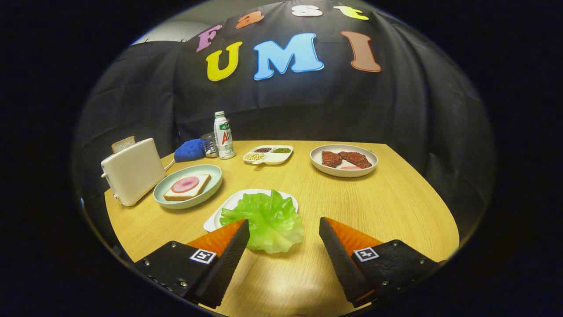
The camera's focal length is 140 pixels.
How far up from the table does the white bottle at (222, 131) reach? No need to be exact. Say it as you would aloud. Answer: twenty centimetres
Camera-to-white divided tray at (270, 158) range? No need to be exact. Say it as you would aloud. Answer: forty-seven centimetres
